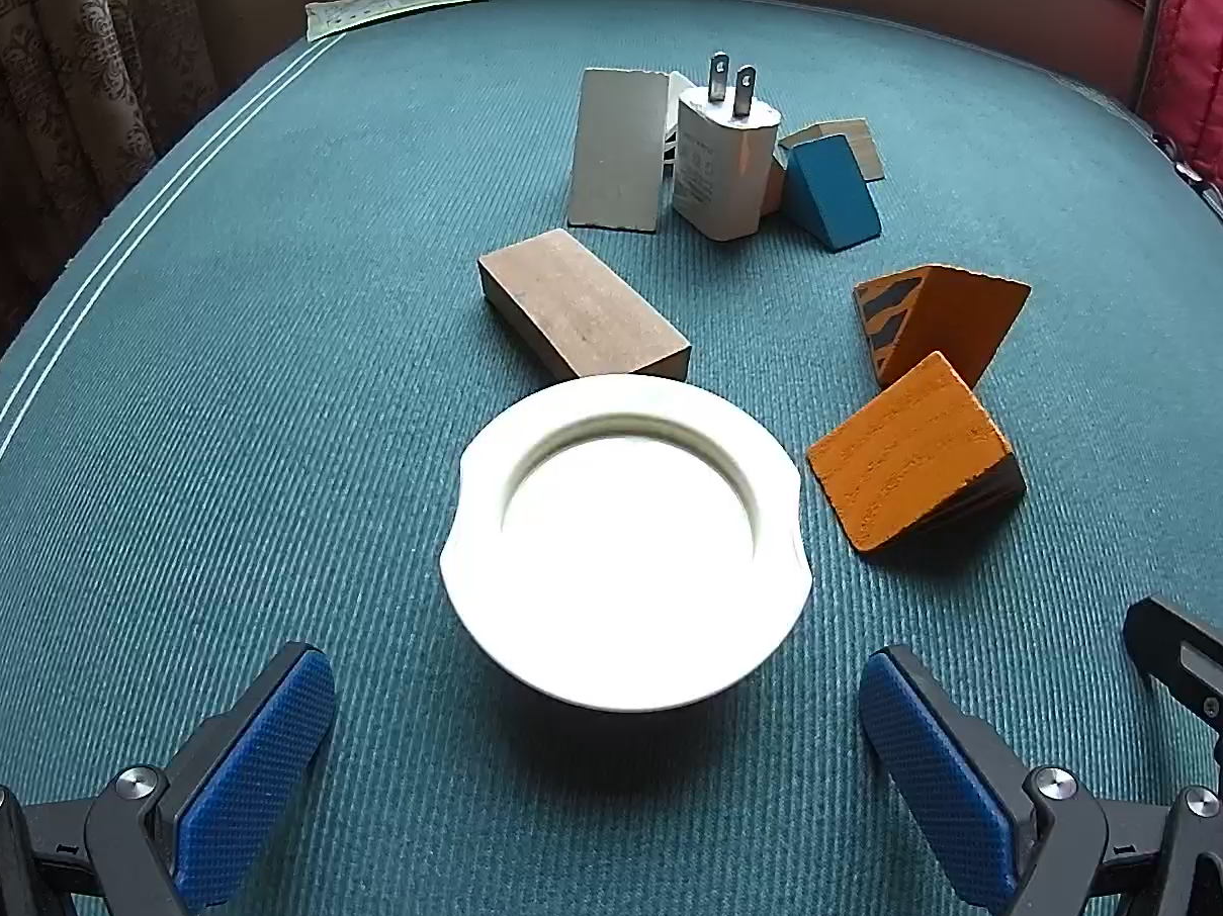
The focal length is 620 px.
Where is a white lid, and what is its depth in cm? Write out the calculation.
Pixel: (624, 540)
Edge pixels: (440, 565), (800, 523)
Apparent span = sqrt((800 - 440)^2 + (565 - 523)^2) = 362 px
Physical span: about 6.4 cm
Depth = focal length * physical span / apparent span = 620 * 6.4 / 362 = 11.0 cm
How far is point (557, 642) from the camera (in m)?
0.096
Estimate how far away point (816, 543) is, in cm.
13.0
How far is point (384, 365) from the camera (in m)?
0.160
